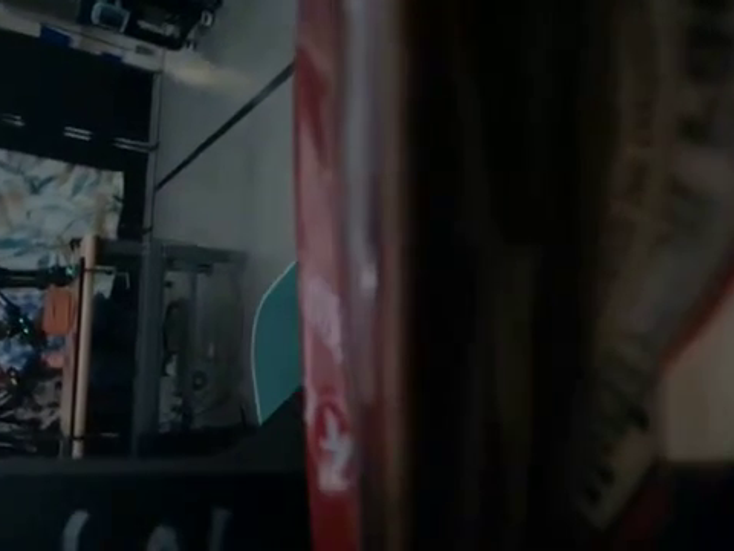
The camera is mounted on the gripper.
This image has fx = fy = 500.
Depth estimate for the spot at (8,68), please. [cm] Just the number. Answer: 374
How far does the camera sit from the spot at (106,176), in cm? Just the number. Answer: 411
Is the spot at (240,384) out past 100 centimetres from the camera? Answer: Yes.
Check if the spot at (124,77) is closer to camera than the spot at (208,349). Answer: No.
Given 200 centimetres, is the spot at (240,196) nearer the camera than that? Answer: No.
